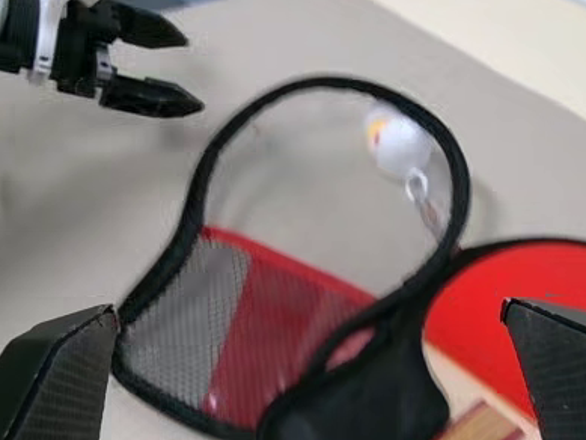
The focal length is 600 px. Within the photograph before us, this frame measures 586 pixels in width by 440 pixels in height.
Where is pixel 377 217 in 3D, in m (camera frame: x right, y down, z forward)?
(0.058, -0.001, 0.420)

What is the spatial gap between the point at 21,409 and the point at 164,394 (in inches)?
10.04

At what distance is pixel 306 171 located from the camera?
457 millimetres

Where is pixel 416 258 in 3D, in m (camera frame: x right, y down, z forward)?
(0.080, 0.026, 0.391)

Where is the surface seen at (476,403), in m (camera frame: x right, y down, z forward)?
(0.093, 0.093, 0.300)

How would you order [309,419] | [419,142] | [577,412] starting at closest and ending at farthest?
[577,412], [309,419], [419,142]

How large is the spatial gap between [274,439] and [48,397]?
0.230m

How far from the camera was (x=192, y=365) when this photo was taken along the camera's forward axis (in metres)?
0.321

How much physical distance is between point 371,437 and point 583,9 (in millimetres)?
608

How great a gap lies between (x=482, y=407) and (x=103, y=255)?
0.249 meters

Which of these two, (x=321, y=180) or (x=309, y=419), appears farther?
(x=321, y=180)

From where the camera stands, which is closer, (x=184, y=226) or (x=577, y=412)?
(x=577, y=412)

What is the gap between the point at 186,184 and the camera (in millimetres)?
441

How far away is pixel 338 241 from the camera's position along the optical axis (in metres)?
0.400

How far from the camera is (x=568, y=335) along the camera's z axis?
3.46 inches

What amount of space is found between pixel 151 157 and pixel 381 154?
0.582 feet

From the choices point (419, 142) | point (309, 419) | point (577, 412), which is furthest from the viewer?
point (419, 142)

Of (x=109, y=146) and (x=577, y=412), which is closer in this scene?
(x=577, y=412)

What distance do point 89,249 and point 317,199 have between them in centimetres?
16.3

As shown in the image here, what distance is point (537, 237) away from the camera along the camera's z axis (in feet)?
1.294

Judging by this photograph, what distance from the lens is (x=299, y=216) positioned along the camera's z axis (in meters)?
0.419

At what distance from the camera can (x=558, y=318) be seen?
9.3 centimetres

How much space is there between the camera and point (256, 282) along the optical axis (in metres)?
0.359
